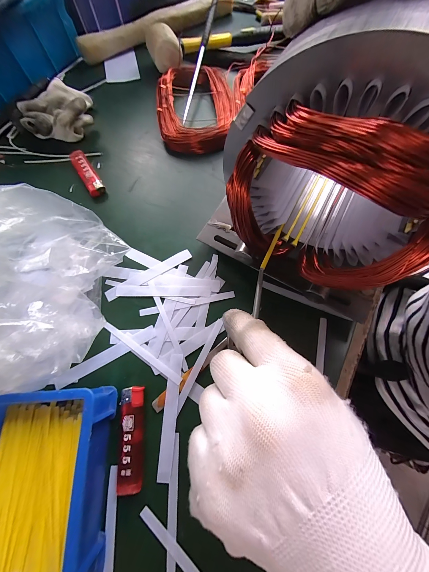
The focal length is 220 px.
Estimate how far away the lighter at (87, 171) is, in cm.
30.7
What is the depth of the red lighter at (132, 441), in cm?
20.2
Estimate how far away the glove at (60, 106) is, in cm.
32.7
